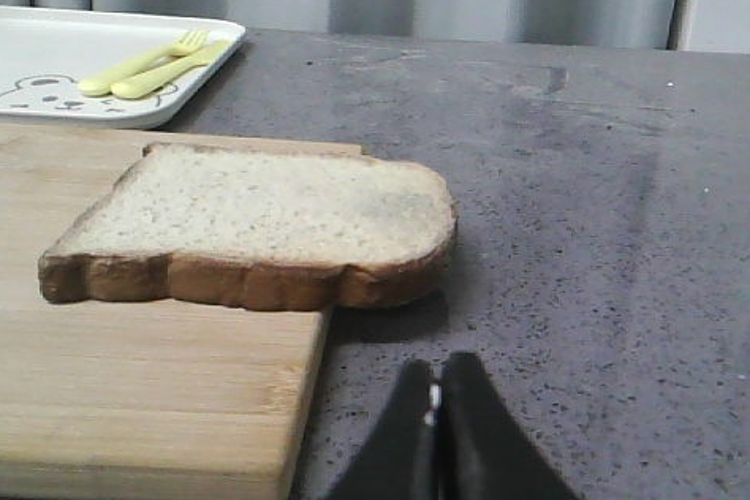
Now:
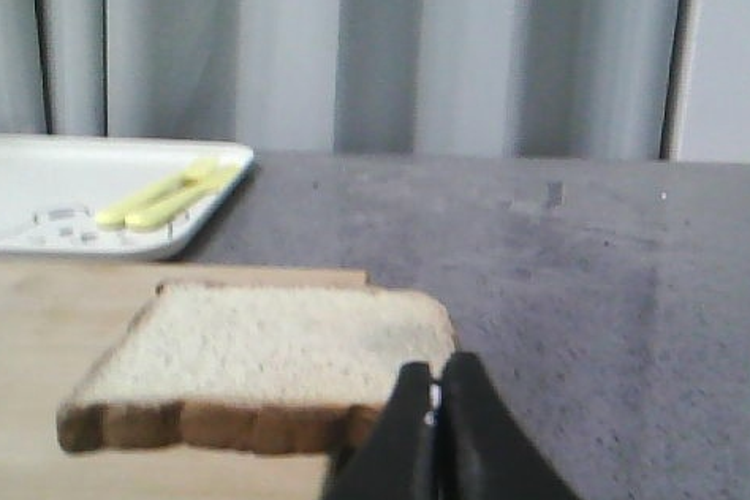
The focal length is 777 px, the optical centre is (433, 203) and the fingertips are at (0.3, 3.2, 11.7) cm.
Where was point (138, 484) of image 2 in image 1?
[124, 333]
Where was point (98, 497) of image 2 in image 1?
[83, 343]
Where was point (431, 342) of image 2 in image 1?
[428, 211]
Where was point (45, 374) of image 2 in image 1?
[28, 228]
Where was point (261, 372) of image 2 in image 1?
[253, 232]
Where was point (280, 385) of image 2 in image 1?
[272, 244]
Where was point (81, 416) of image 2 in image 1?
[64, 267]
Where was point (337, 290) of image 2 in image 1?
[332, 159]
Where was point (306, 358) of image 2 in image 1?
[299, 220]
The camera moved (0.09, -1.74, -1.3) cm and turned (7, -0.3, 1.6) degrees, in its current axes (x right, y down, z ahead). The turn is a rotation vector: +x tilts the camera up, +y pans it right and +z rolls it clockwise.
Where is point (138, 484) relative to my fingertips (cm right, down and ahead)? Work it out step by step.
Match in image 1: (124, 333)
Lens distortion: small
Corrected for the turn = (124, 333) rotated by (-7, 0.3, -1.6) degrees = (125, 442)
Parallax in y = 442 − 484 = -42 px
Pixels from centre = 442 − 203 = 239 px
Depth = (focal length × move down − pixels from centre × move ahead) ÷ parallax = (777 × (-1.74) − 239 × (-1.3)) ÷ (-42) = (-1351.98 − (-310.7)) ÷ (-42) = -1041.28 ÷ (-42) = 24.8 cm
Right of the camera = (x − centre x) × depth ÷ focal length = (138 − 433) × 24.8 ÷ 777 = -9.4 cm
Down from the camera = (y − centre y) × depth ÷ focal length = (484 − 203) × 24.8 ÷ 777 = 9.0 cm
Offset = (right, down, depth) − fingertips = (-9.4, 9.0, 24.8) − (0.3, 3.2, 11.7) = (-9.7, 5.8, 13.1) cm
Between the fingers? no
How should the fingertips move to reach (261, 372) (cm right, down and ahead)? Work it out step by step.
Match in image 1: (253, 232)
Lens distortion: small
Corrected for the turn = (253, 232) rotated by (-7, 0.3, -1.6) degrees = (257, 333)
Parallax in y = 333 − 372 = -39 px
Pixels from centre = 333 − 203 = 130 px
Depth = (focal length × move down − pixels from centre × move ahead) ÷ parallax = (777 × (-1.74) − 130 × (-1.3)) ÷ (-39) = (-1351.98 − (-169)) ÷ (-39) = -1182.98 ÷ (-39) = 30.3 cm
Right of the camera = (x − centre x) × depth ÷ focal length = (261 − 433) × 30.3 ÷ 777 = -6.7 cm
Down from the camera = (y − centre y) × depth ÷ focal length = (372 − 203) × 30.3 ÷ 777 = 6.6 cm
Offset = (right, down, depth) − fingertips = (-6.7, 6.6, 30.3) − (0.3, 3.2, 11.7) = (-7.0, 3.4, 18.6) cm
Between the fingers? no
